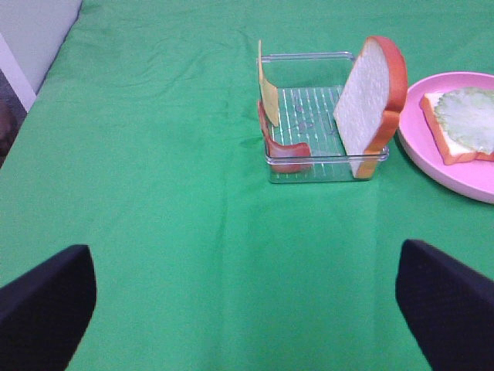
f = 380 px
- Moving the bread slice at (369,106) which way, right or left, would make it more off-centre in the picture?
A) right
B) left
- A
- Would the bread slice at (369,106) be in the half of this photo touching the neighbouring image if the neighbour went on the right?
A) no
B) yes
- B
- If the gripper is at the image centre, which way, right or left, must it move in the image to reach the round pink plate at (471,179)?
A) left
B) right
- B
